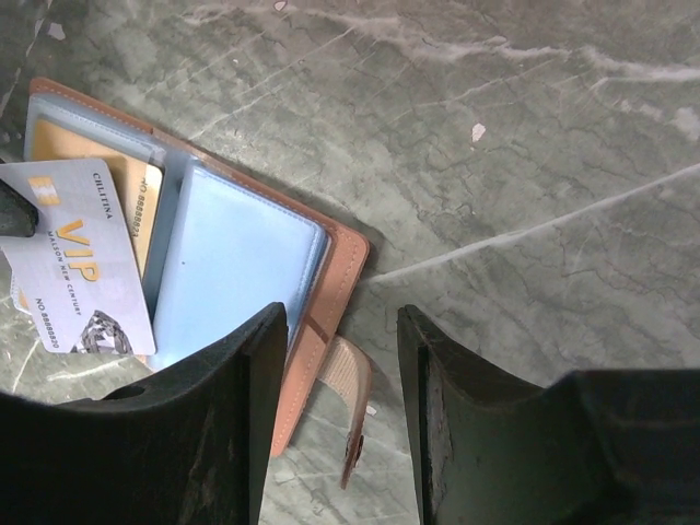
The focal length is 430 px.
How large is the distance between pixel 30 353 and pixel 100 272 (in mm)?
103

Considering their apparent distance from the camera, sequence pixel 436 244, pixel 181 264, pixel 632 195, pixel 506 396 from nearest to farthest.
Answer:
pixel 506 396, pixel 632 195, pixel 436 244, pixel 181 264

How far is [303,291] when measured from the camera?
15.3cm

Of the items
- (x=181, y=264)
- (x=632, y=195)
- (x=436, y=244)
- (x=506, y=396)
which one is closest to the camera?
(x=506, y=396)

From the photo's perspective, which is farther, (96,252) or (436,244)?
(96,252)

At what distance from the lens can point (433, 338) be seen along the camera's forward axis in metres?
0.106

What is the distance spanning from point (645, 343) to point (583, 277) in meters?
0.027

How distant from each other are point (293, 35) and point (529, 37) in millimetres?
75

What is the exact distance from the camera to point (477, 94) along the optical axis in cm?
12.9

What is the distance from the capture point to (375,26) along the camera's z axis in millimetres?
135

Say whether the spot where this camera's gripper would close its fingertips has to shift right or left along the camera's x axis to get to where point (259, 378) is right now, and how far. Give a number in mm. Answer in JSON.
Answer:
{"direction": "left", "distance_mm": 23}

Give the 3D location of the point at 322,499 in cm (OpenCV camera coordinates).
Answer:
(-1.6, 10.4, 18.5)

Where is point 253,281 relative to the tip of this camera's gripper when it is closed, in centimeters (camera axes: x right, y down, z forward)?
(-3.5, -0.9, 0.8)

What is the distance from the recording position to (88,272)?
17.6 cm

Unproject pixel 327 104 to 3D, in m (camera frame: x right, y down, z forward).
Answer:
(-0.010, -0.052, 0.145)

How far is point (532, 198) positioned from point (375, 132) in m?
0.054

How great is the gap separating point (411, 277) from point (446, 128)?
0.050 m

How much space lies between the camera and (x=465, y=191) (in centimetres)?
13.7

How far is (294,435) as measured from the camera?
0.596 ft

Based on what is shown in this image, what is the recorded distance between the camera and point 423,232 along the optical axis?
144mm

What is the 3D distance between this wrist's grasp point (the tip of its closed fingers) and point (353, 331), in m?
0.016

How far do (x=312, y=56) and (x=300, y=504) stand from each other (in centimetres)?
18.4

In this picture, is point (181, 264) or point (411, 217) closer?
point (411, 217)

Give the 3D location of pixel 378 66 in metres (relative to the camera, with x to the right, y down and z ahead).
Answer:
(0.007, -0.062, 0.137)

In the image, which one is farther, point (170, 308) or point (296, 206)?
point (170, 308)

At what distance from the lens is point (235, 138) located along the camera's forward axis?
16.0cm

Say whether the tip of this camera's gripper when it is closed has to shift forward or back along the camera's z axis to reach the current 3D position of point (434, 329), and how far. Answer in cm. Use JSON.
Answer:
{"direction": "back", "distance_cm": 3.6}
